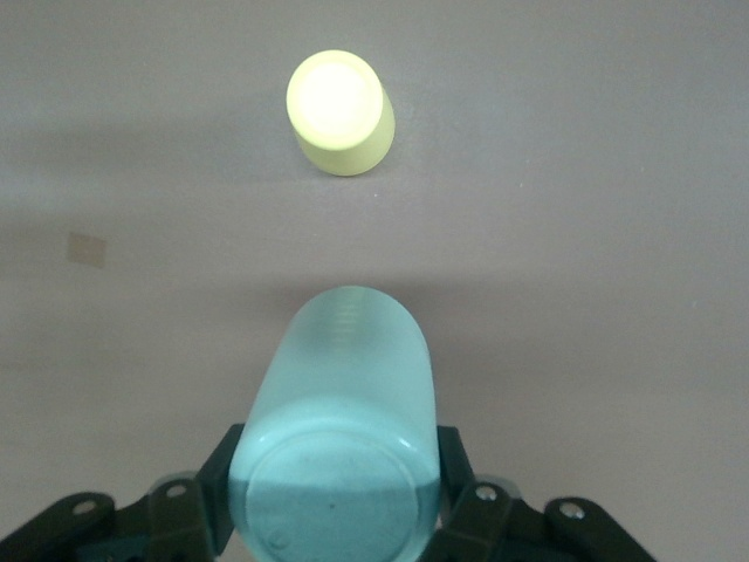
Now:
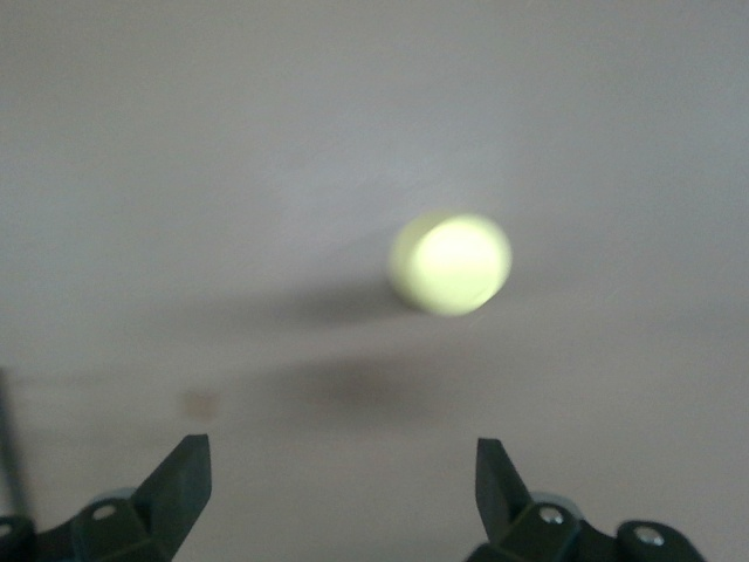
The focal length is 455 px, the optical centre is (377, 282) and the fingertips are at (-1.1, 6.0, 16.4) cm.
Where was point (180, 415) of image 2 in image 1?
[66, 256]
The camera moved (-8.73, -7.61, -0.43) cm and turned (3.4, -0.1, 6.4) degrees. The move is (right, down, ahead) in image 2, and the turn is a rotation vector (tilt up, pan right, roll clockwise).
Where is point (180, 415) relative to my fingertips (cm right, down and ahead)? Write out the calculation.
In image 1: (66, 256)
Lens distortion: small
With the camera's turn undone = (66, 256) rotated by (-3.4, 0.1, -6.4) degrees = (68, 318)
Parallax in x = 68 - 180 = -112 px
Pixels from centre = 68 - 377 = -309 px
Depth = (focal length · move right - pixels from centre · move ahead) / parallax = (455 · (-8.73) - (-309) · (-0.43)) / (-112) = (-3972.15 - 132.87) / (-112) = -4105.02 / (-112) = 36.7 cm
Right of the camera ≈ -16.0 cm
Down from the camera ≈ 10.7 cm
From the fingertips = (right, down, depth) - fingertips = (-16.0, 10.7, 36.7) - (-1.1, 6.0, 16.4) = (-14.9, 4.7, 20.3) cm
Between the fingers? no
